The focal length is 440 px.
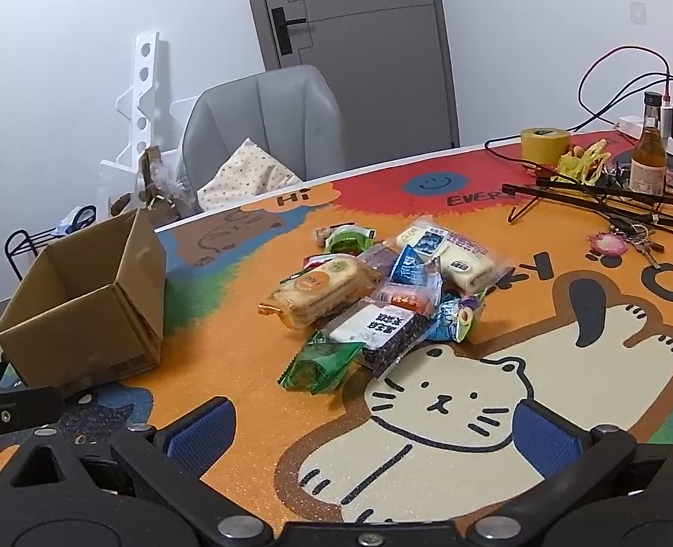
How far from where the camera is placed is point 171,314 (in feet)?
1.589

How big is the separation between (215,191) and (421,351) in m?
0.987

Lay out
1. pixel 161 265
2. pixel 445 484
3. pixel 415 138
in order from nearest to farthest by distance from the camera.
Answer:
pixel 445 484 → pixel 161 265 → pixel 415 138

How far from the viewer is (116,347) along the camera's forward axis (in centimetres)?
37.4

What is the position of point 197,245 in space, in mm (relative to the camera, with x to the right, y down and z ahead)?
(-206, -42, 627)

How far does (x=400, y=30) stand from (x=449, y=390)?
203.2 centimetres

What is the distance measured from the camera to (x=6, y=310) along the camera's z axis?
36.8 centimetres

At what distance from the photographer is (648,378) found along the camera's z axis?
0.264 meters

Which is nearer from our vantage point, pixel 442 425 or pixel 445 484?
pixel 445 484

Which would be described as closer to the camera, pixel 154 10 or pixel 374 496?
pixel 374 496

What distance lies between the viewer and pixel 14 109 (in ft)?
5.791

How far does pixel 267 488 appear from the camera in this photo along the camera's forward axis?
271 mm

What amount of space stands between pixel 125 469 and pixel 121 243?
0.523 meters

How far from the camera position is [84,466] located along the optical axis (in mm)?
76

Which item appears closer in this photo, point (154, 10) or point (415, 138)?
point (154, 10)

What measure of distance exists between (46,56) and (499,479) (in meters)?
2.477

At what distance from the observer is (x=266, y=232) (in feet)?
1.990

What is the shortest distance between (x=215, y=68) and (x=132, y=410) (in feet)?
6.300

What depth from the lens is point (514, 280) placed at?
40.0 centimetres

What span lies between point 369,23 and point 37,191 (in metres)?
1.966

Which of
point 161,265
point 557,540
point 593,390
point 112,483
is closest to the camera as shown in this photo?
point 557,540

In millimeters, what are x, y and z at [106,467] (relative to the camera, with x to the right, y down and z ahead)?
(-50, 40, 77)

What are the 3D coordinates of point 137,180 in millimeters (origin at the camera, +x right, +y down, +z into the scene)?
(-923, -435, 1858)
